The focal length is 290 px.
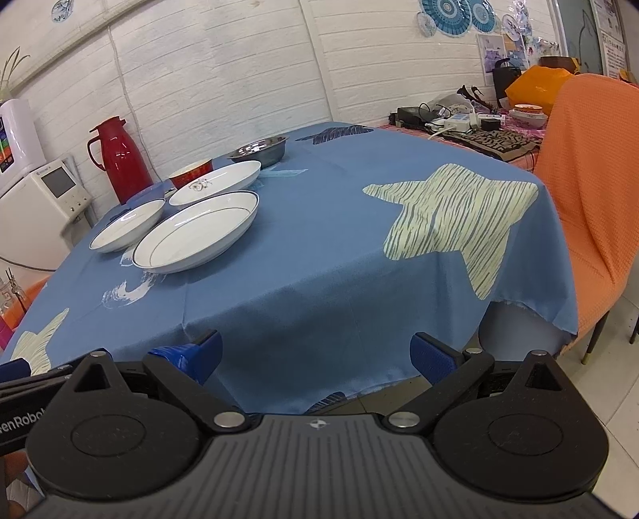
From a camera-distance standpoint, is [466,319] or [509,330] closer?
[466,319]

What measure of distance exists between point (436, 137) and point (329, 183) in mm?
570

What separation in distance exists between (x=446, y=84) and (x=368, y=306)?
128.0 cm

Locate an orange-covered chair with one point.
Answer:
[591,200]

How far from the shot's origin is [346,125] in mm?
819

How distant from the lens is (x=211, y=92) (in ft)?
2.831

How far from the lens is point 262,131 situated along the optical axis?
0.986 m

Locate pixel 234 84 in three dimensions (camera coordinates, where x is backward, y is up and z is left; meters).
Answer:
(-0.873, 0.607, 0.294)

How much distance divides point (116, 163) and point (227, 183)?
1.777 feet

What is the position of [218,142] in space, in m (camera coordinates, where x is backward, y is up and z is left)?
(-0.955, 0.416, 0.357)

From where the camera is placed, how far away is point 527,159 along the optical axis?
0.622 m

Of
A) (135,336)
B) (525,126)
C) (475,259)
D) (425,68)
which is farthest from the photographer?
(425,68)

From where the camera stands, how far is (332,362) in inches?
11.03

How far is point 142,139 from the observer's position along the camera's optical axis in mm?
854

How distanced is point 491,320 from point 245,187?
48.3cm

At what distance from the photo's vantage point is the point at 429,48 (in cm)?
98.4

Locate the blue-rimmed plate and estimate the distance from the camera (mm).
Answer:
[196,232], 383 mm

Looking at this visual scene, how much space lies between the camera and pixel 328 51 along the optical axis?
90.3 cm

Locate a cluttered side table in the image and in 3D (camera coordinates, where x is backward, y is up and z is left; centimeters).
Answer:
(471, 124), at (-83.4, 45.5, -51.1)

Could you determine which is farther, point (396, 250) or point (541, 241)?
point (541, 241)
